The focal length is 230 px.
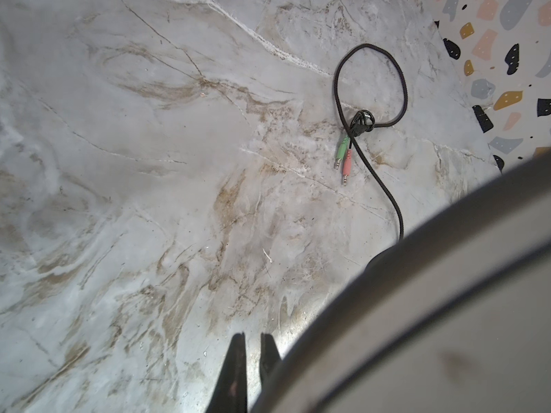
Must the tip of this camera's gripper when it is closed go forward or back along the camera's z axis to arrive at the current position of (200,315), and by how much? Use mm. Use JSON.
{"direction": "forward", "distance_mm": 130}

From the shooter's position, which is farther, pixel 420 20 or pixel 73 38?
pixel 420 20

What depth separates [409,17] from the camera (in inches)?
17.05

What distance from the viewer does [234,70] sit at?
0.278m

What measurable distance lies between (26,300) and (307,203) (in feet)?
0.915

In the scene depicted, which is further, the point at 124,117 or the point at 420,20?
the point at 420,20

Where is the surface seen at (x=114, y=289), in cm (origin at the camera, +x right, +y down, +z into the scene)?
(-14.5, 7.0, 19.5)

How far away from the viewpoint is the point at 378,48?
15.22 inches

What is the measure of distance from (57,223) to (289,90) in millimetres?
283

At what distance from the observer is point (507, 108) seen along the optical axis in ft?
1.628

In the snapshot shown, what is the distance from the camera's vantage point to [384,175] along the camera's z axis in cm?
35.5

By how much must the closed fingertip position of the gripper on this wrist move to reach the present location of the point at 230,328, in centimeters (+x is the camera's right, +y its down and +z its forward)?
(-3.9, 6.3, 14.0)

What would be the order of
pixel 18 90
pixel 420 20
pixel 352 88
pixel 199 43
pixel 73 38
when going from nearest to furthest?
pixel 18 90
pixel 73 38
pixel 199 43
pixel 352 88
pixel 420 20

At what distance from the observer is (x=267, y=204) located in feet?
0.885

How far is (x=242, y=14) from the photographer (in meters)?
0.295

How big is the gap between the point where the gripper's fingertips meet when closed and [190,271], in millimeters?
154

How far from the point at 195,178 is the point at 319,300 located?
0.641ft

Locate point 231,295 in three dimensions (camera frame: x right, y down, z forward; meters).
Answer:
(-0.047, 0.088, 0.237)

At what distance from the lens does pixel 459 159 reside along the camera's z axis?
435 millimetres

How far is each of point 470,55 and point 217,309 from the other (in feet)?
2.087

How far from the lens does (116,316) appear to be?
0.192 metres

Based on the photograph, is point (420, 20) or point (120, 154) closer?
point (120, 154)

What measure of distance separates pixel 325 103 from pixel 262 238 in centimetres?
19.5

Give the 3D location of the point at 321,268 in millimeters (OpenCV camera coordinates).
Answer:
(55, 72, 287)

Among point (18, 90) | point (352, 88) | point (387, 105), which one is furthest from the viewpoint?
point (387, 105)

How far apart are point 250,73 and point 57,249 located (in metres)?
0.262

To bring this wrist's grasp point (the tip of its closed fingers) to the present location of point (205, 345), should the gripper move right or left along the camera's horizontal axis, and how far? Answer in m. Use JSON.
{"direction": "left", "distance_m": 0.061}
